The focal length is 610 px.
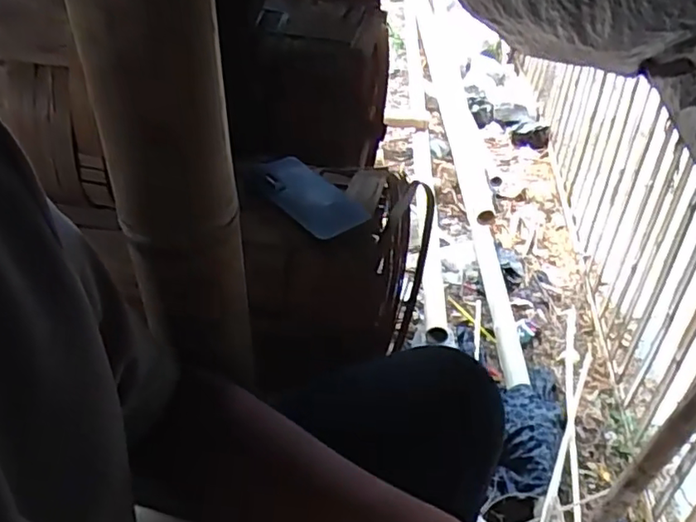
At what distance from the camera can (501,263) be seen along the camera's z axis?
1999mm

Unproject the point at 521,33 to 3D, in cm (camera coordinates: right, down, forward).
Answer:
(35.4, -46.3, 123.8)

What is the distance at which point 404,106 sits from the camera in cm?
285.0

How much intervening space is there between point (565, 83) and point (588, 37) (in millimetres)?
1535

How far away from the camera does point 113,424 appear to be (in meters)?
0.335

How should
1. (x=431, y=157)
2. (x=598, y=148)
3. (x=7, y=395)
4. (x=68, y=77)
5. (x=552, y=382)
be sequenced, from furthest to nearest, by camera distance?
(x=431, y=157) > (x=598, y=148) > (x=552, y=382) > (x=68, y=77) > (x=7, y=395)

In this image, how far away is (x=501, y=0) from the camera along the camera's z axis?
116.3 centimetres

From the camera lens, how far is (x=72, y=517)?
1.068ft

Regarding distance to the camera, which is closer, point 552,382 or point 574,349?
point 552,382

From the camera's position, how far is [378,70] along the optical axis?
1.160m

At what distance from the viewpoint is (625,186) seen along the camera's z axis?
1913 mm

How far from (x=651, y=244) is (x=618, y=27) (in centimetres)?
79.3

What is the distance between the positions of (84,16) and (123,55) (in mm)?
28

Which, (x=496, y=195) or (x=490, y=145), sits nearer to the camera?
(x=496, y=195)

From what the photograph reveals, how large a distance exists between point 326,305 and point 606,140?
1.757m

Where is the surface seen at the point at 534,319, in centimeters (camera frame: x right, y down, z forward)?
(56.3, 17.6, 183.1)

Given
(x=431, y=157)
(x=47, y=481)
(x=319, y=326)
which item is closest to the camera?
(x=47, y=481)

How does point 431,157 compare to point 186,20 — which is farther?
point 431,157

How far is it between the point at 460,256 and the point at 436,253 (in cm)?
9.0

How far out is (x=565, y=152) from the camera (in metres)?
2.446

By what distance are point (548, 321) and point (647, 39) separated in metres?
1.020

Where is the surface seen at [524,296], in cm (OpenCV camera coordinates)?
(55.6, 11.1, 191.0)

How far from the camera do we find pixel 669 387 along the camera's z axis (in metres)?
1.458
